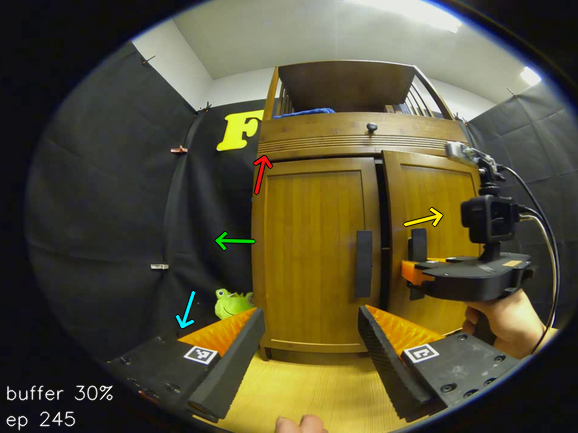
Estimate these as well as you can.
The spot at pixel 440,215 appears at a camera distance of 30 cm.
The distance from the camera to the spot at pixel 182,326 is 83 cm.
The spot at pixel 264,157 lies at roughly 43 cm from the camera.
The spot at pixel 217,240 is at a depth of 94 cm.
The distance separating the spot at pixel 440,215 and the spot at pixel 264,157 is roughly 42 cm.
